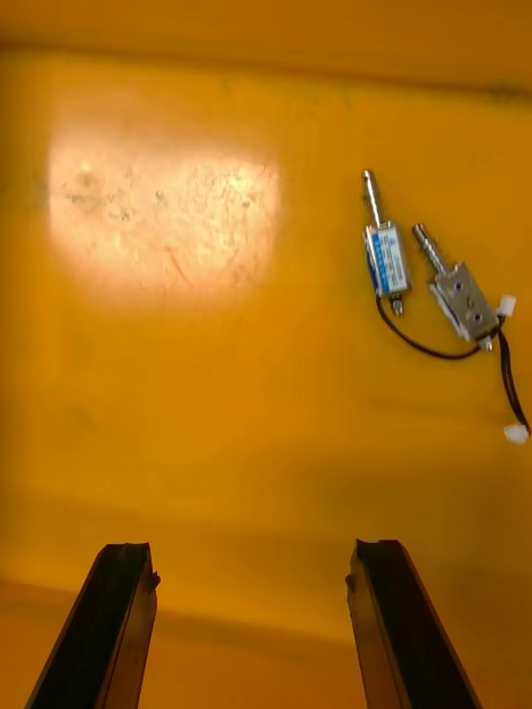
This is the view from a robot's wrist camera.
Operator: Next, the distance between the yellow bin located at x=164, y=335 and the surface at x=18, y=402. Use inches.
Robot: ~3.3 inches
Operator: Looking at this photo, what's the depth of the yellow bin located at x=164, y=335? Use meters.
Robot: ~0.213 meters
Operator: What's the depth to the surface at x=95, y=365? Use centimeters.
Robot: ~21.7 centimeters
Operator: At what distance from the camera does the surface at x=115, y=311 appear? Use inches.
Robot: ~8.4 inches
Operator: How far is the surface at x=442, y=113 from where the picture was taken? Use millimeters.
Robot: ~188 millimeters
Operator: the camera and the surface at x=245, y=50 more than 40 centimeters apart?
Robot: Nope
